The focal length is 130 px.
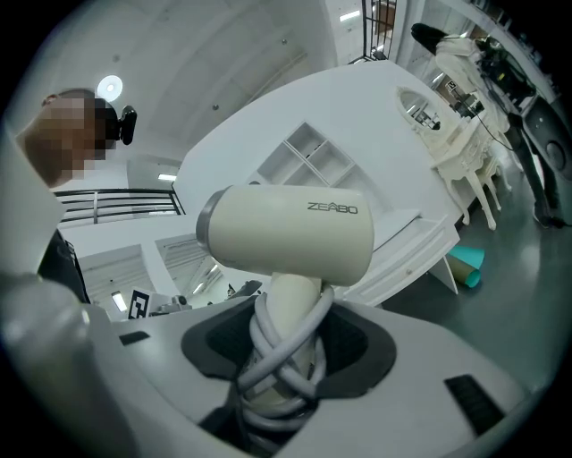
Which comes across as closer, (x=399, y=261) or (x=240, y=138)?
(x=399, y=261)

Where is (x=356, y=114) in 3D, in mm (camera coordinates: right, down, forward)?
(739, -1210, 1090)

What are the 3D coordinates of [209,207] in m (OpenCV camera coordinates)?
(-0.061, -0.016, 0.097)

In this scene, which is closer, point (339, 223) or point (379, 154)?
point (339, 223)

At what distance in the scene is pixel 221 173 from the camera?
6.005ft

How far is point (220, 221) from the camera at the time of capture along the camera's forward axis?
9.1 cm

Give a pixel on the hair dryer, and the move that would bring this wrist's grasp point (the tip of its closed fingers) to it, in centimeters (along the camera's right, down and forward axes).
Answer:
(290, 234), offset (0.9, -4.9, -2.5)

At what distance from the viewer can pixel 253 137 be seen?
61.46 inches

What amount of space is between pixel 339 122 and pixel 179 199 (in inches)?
122.24

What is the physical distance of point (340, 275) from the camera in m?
0.085

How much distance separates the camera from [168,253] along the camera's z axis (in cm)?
207.9

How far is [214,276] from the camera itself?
492.9 cm

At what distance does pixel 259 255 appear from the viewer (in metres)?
0.085

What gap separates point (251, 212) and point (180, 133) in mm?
5122

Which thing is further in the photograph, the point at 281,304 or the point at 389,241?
the point at 389,241

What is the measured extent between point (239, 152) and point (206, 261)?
3707mm

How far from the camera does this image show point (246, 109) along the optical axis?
1.561 m

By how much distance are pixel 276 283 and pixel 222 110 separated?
5594 millimetres
